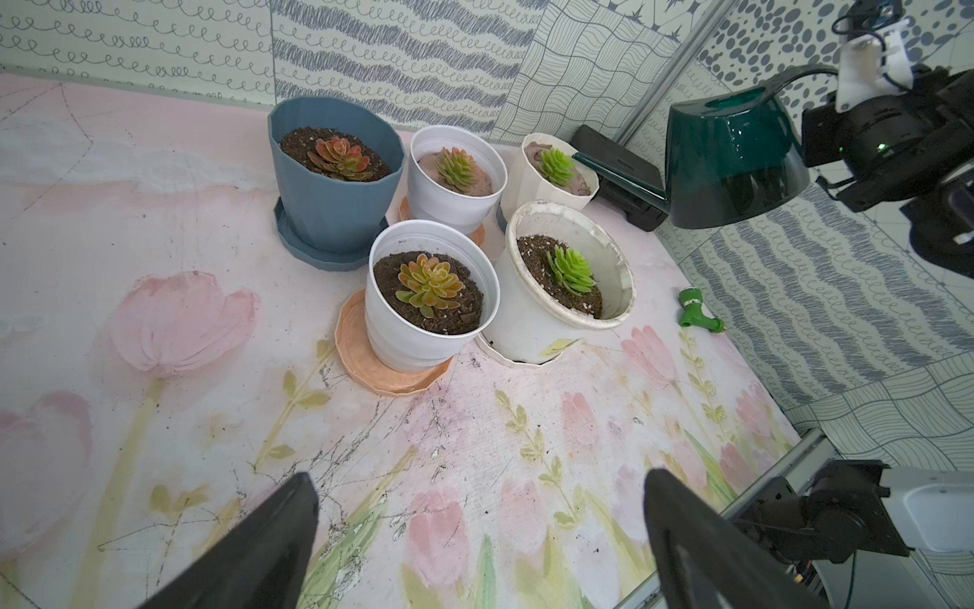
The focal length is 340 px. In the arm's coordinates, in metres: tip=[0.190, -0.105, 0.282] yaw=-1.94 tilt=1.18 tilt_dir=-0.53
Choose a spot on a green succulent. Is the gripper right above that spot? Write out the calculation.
Green succulent: pixel (569, 265)
Where the gripper would land: (368, 557)
Offset right in the image ≈ 0.165 m
Offset up in the image ≈ 0.258 m
Image right, in the arm's axes = (cos(yaw), sin(yaw)) = (cos(-1.94), sin(-1.94)) = (-0.361, -0.933)
Image up, in the arm's axes = (-sin(yaw), cos(yaw)) = (0.933, -0.361)
Move = offset right * image right + offset up * image up = 0.165 * (-0.361, -0.933) + 0.258 * (0.933, -0.361) = (0.181, -0.247) m
Target = tip + move = (0.190, -0.105) + (0.181, -0.247) = (0.371, -0.352) m
Length of the move = sqrt(0.181^2 + (-0.247)^2) = 0.306 m
Lined up (within 0.02 m)? 0.306 >= 0.02, so no
